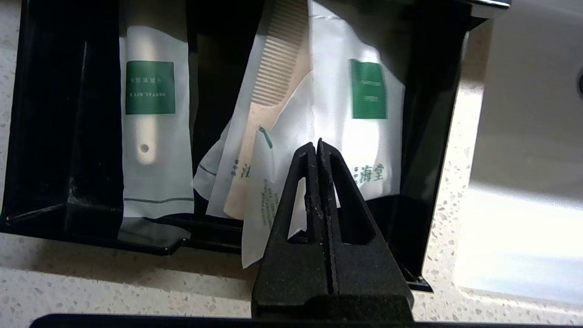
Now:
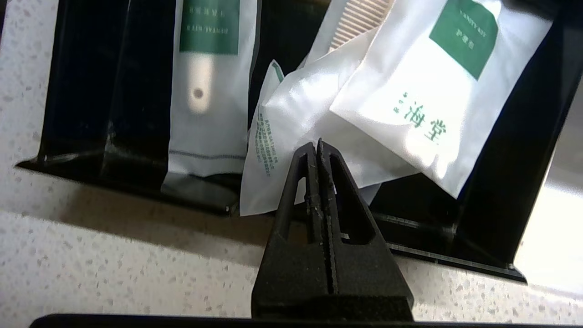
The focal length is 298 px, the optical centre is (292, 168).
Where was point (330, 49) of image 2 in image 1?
[254, 102]
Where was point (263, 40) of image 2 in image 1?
[200, 96]
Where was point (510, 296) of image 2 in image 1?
[450, 303]
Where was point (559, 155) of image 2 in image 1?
[474, 171]
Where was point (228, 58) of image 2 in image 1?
[168, 116]
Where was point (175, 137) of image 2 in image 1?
[128, 187]
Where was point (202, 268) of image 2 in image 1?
[164, 300]
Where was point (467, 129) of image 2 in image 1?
[374, 161]
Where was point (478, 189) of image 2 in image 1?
[399, 210]
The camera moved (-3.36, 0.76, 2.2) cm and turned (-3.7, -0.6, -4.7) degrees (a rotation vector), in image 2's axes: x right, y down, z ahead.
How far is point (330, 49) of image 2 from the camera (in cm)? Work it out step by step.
In image 1: (254, 102)
Lens distortion: small
Without the rotation = (254, 102) rotated by (3.7, 0.6, 4.7) degrees = (263, 79)
Parallax in x = 263 - 330 = -67 px
Pixels from centre = 263 - 292 = -29 px
Depth = (focal length * move right - pixels from centre * move ahead) / parallax = (298 * (-3.36) - (-29) * 2.2) / (-67) = (-1001.28 - (-63.8)) / (-67) = -937.48 / (-67) = 14.0 cm
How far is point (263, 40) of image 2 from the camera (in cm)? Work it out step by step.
In image 1: (200, 96)
Lens distortion: small
Without the rotation = (200, 96) rotated by (3.7, 0.6, 4.7) degrees = (209, 68)
Parallax in x = 209 - 263 = -54 px
Pixels from centre = 209 - 292 = -83 px
Depth = (focal length * move right - pixels from centre * move ahead) / parallax = (298 * (-3.36) - (-83) * 2.2) / (-54) = (-1001.28 - (-182.6)) / (-54) = -818.68 / (-54) = 15.2 cm
